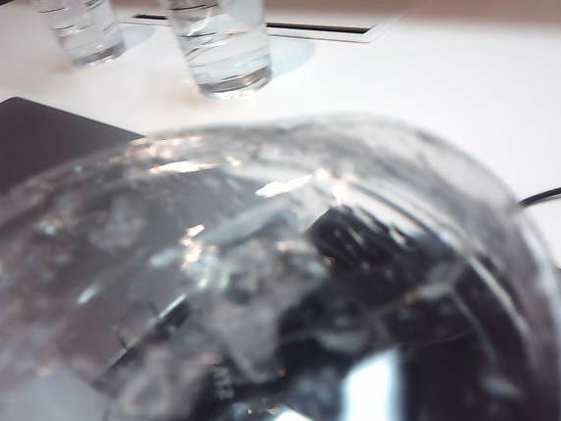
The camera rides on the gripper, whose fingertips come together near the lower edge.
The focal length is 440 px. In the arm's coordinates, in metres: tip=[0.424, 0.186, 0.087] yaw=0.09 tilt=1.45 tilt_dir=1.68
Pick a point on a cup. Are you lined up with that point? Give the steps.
Cup: at (219, 30)
Spot straight below the gripper: below the picture
Offset right in the picture ~ -0.040 m
Offset up in the picture ~ 0.286 m
Picture right, in the arm's axes = (cos(yaw), sin(yaw)) = (cos(0.09), sin(0.09)) = (0.996, 0.090)
Picture up, in the arm's axes = (-sin(yaw), cos(yaw)) = (-0.090, 0.996)
Move = offset right * picture right + offset up * picture up = -0.040 * (0.996, 0.090) + 0.286 * (-0.090, 0.996) = (-0.066, 0.281) m
Target = tip + move = (0.424, 0.186) + (-0.066, 0.281) = (0.358, 0.467) m
Distance to move = sqrt((-0.066)**2 + 0.281**2) = 0.289 m
Lined up (within 0.02 m)? 0.289 >= 0.02, so no
